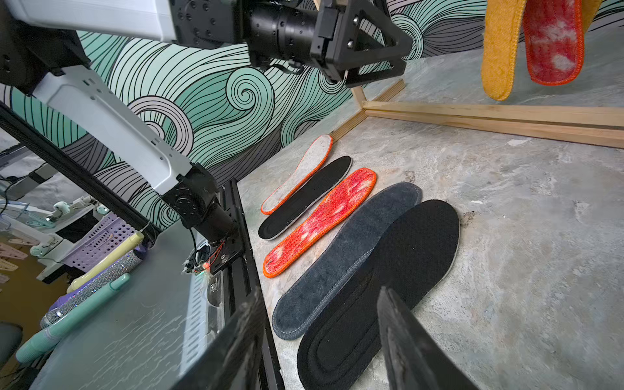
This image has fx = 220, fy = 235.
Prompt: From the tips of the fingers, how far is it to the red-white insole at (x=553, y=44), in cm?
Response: 42.8 centimetres from the fingertips.

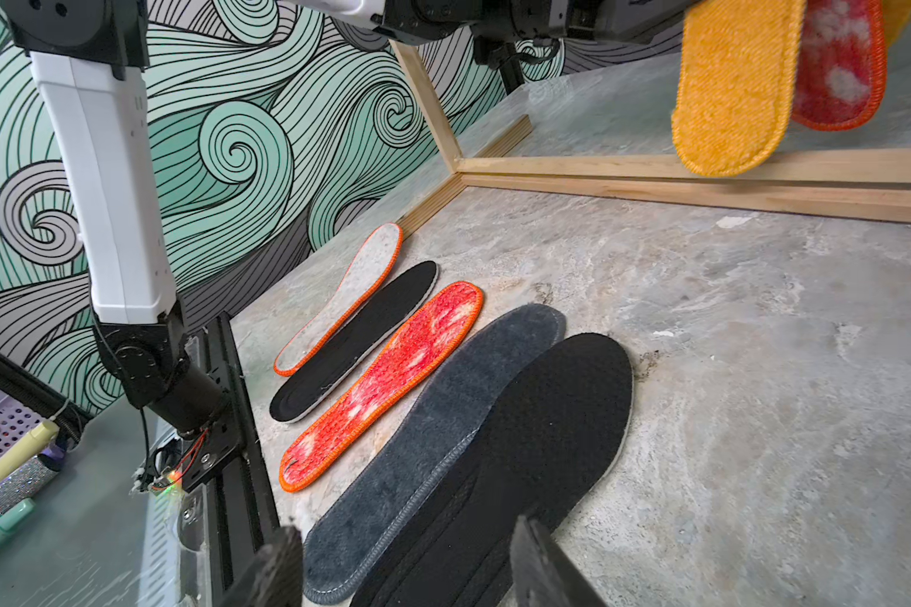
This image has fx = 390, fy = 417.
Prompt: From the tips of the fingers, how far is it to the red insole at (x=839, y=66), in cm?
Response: 37.7 centimetres from the fingertips.

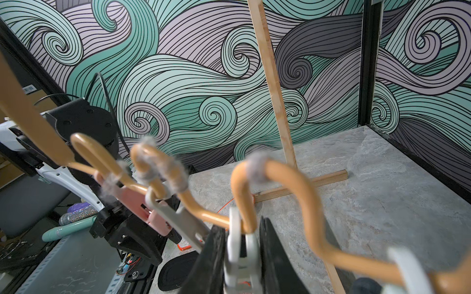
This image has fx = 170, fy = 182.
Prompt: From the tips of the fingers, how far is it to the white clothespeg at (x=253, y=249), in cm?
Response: 2.2 centimetres from the fingertips.

